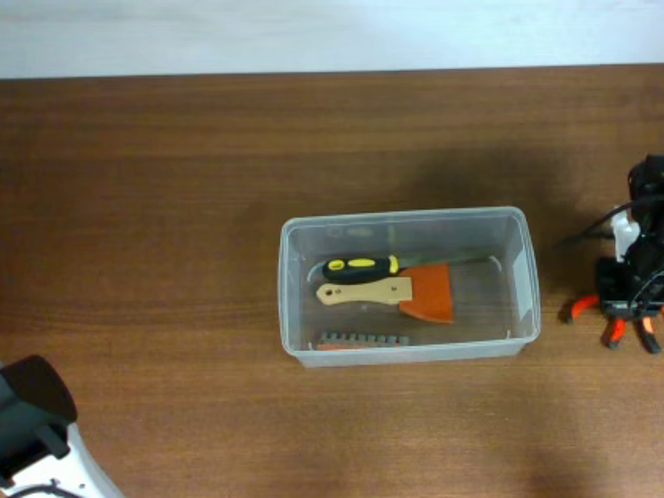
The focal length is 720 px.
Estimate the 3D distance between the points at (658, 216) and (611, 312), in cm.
17.8
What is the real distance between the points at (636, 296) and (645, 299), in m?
0.012
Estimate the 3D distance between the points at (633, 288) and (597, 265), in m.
0.056
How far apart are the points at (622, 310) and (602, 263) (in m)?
0.062
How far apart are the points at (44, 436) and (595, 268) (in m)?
0.628
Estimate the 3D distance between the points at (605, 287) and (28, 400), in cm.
62.9
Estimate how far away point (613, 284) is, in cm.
86.6
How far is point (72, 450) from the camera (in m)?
0.574
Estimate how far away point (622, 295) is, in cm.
85.8
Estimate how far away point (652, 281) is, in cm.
81.7
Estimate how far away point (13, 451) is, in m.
0.546
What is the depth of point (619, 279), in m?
0.862
